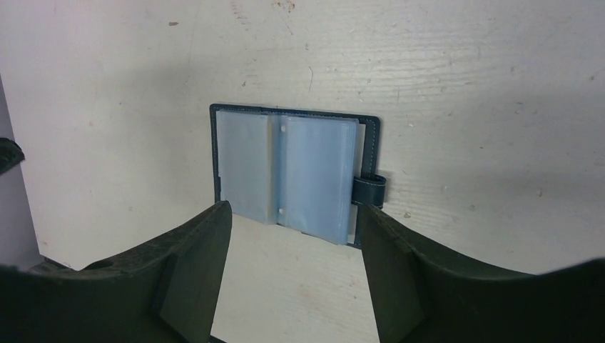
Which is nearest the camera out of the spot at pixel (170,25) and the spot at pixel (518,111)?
spot at pixel (518,111)
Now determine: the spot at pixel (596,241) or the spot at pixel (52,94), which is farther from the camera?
spot at pixel (52,94)
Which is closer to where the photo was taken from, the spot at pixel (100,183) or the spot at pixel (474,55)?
spot at pixel (474,55)
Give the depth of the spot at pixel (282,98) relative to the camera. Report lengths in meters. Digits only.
0.258
